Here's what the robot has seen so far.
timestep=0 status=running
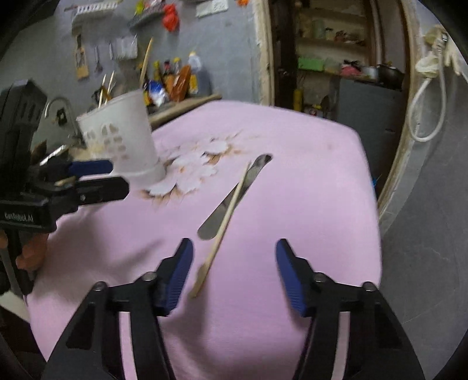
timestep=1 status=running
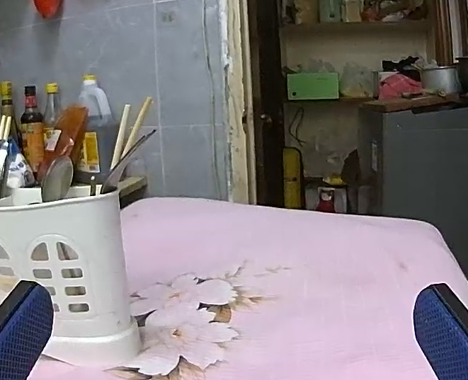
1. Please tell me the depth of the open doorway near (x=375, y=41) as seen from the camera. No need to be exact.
Maybe 207 cm.
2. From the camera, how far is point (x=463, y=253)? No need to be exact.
127 cm.
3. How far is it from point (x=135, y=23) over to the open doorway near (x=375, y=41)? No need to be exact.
~151 cm
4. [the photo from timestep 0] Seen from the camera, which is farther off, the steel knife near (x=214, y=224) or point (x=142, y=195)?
Point (x=142, y=195) is deeper.
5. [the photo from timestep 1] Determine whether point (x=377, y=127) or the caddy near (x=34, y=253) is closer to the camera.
The caddy near (x=34, y=253) is closer.
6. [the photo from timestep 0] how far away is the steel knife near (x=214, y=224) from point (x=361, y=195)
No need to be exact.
~17 cm
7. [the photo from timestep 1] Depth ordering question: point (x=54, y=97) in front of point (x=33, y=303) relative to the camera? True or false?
False.
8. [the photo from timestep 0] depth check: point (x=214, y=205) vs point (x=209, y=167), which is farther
Point (x=209, y=167), it's more distant.
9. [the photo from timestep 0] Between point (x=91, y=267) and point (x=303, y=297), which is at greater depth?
Farther: point (x=91, y=267)
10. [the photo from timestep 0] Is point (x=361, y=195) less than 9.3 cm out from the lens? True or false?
False.
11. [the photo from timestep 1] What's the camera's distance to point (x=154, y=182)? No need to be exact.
Depth: 105 cm.
